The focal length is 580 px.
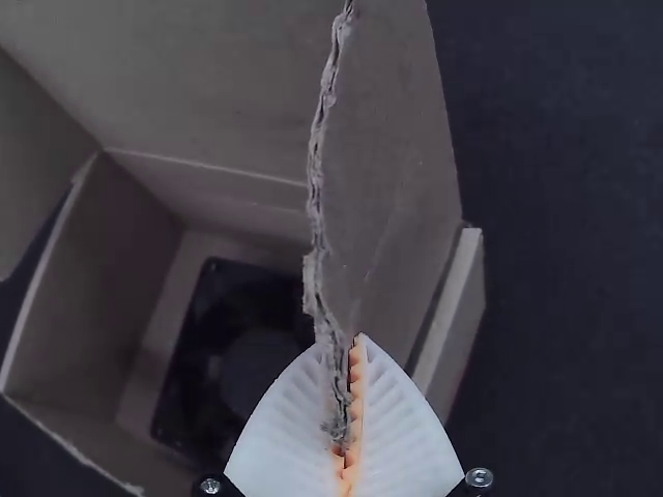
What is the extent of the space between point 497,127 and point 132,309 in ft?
0.72

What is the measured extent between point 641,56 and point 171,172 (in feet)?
0.89

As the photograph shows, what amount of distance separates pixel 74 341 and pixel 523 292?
22.1 centimetres

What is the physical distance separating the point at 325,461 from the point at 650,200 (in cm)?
22.3

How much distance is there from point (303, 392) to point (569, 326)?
16.5 centimetres

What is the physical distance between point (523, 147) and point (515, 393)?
12.5 cm

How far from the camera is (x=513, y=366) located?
0.812 feet

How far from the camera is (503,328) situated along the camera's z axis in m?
0.25

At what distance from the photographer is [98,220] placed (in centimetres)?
25.6

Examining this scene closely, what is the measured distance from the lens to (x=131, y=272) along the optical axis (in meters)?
0.29

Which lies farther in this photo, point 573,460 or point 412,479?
point 573,460

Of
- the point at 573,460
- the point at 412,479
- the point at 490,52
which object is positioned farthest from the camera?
the point at 490,52

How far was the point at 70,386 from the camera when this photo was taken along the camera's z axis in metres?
0.26

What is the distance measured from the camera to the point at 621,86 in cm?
27.1

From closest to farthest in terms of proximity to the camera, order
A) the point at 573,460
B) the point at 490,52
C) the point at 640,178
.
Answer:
1. the point at 573,460
2. the point at 640,178
3. the point at 490,52

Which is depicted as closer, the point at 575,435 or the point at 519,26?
the point at 575,435

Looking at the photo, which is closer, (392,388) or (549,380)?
(392,388)

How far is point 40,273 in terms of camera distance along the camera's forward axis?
230 mm

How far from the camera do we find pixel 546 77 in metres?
0.28

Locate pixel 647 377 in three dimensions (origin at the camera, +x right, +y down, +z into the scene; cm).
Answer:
(14.5, 5.5, 22.5)

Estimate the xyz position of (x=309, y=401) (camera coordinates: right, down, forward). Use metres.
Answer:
(-0.007, 0.031, 0.124)

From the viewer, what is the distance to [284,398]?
124 mm

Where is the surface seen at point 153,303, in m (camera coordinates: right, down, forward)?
(-0.105, 0.025, 0.310)
